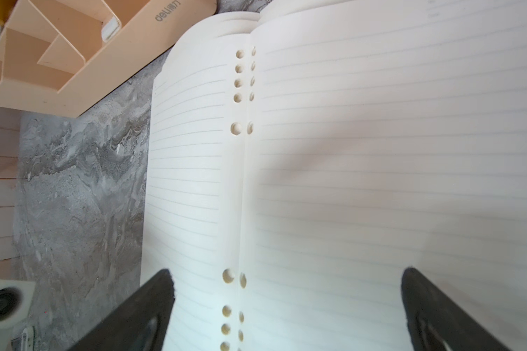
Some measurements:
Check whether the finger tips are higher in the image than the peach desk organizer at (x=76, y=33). No.
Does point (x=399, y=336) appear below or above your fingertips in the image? In the image, point (x=399, y=336) is below the fingertips.
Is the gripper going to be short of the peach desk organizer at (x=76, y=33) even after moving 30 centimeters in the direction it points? no
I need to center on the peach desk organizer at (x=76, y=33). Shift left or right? Left, I think.
